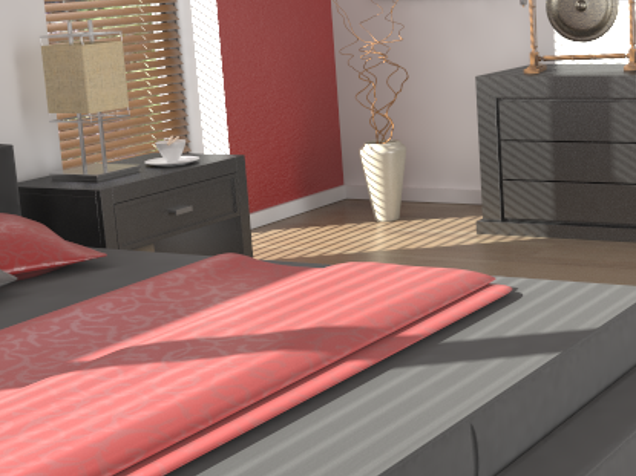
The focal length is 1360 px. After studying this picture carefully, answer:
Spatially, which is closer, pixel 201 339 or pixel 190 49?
pixel 201 339

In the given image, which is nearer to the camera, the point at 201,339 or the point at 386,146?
the point at 201,339

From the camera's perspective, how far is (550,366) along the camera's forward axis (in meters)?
2.47

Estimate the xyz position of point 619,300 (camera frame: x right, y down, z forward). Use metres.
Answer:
(0.64, 0.13, 2.86)

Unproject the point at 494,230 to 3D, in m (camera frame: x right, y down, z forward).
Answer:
(0.67, -0.03, 5.16)

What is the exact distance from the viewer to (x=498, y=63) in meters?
5.64

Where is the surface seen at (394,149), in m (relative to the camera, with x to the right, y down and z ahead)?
(0.31, -0.36, 5.49)

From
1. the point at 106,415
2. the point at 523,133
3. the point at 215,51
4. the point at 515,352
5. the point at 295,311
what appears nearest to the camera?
the point at 106,415

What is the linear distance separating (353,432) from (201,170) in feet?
7.99

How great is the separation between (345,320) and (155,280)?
67cm

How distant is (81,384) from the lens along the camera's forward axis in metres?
2.40

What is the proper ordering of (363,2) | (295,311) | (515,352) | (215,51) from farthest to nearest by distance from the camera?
(363,2) > (215,51) > (295,311) > (515,352)

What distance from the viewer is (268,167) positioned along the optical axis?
5743mm

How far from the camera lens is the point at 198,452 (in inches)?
83.2

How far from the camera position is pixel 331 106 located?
20.0ft

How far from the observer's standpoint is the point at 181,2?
550cm

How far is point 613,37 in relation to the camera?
17.5ft

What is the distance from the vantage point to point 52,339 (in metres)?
2.80

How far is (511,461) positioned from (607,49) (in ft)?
10.9

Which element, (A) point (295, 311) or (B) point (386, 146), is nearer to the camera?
(A) point (295, 311)

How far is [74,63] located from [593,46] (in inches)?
85.0

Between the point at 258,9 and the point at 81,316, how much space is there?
291cm

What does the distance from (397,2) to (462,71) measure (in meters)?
0.42
